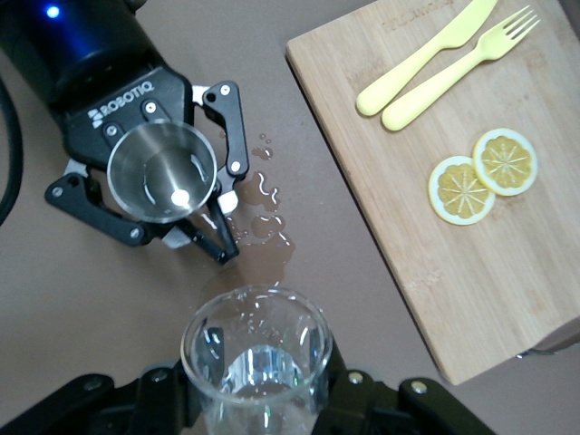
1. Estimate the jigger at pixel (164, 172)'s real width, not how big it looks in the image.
about 49 mm
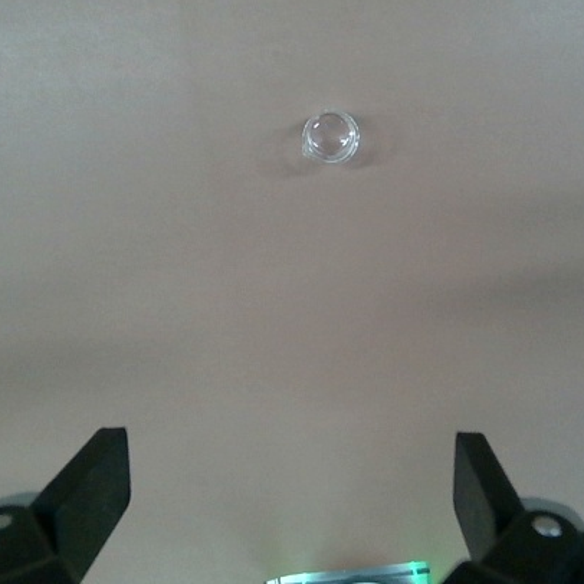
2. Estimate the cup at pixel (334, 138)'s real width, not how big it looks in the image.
about 55 mm
